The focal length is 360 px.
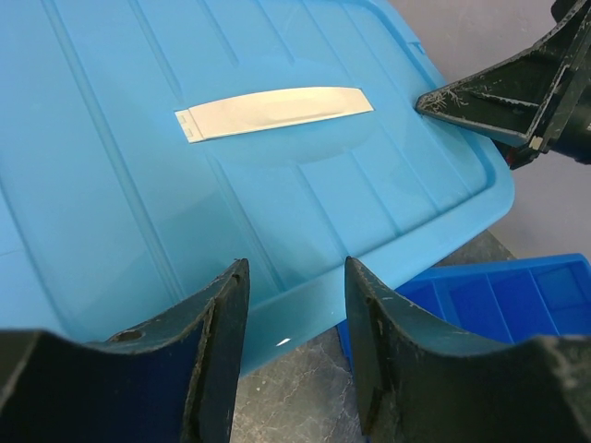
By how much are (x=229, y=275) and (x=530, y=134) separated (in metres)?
0.223

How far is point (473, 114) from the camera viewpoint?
25.8 cm

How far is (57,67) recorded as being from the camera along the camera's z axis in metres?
0.167

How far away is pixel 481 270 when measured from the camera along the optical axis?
0.368m

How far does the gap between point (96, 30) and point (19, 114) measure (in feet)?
0.207

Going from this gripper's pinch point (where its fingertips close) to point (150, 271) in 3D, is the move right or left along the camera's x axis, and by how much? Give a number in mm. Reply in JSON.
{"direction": "left", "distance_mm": 59}

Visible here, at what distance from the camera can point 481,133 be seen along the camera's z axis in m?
0.260

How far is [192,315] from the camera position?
8.9cm

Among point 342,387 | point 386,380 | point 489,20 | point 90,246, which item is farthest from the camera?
point 489,20

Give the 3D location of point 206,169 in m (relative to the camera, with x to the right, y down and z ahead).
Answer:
(-0.047, -0.026, 0.178)

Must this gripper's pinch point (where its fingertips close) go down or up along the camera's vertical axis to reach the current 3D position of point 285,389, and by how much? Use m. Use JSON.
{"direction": "down", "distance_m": 0.129}

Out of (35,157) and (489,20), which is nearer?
(35,157)

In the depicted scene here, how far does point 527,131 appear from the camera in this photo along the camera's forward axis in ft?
0.785

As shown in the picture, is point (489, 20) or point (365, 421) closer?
point (365, 421)

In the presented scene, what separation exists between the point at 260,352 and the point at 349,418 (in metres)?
0.236

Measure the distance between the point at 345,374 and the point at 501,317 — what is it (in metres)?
0.182

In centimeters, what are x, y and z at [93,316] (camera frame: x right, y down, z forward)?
(-7.6, 3.5, 13.2)

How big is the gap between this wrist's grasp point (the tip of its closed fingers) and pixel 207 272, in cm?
4.0

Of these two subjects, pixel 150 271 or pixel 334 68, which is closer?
pixel 150 271

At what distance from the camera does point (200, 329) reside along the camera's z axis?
0.264 feet

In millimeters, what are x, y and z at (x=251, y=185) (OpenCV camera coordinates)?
(-25, -19, 185)

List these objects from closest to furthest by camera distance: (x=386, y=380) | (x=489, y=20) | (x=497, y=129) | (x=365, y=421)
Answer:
(x=386, y=380) → (x=365, y=421) → (x=497, y=129) → (x=489, y=20)

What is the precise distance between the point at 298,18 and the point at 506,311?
0.428 meters

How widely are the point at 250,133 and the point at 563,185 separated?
1.589 ft

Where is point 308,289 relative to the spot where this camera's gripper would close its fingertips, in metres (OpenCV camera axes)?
(0.006, 0.011, 0.018)

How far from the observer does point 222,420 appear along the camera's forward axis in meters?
0.098

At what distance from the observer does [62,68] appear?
16.8 cm
